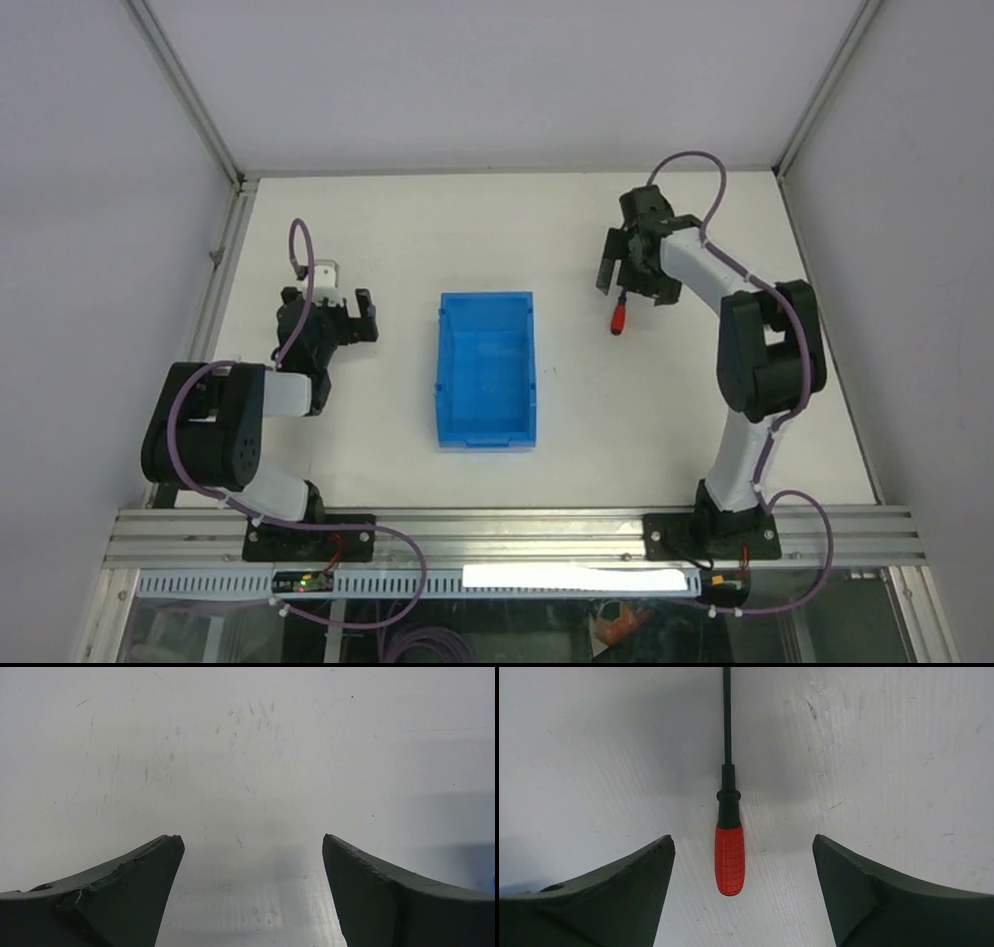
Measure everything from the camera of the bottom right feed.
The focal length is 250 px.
The remaining forward travel before the fingers are even with the screwdriver at pixel (729,859) is 6 mm.
The left-right offset of the screwdriver at pixel (729,859) with respect to the end effector is 11 mm to the left.
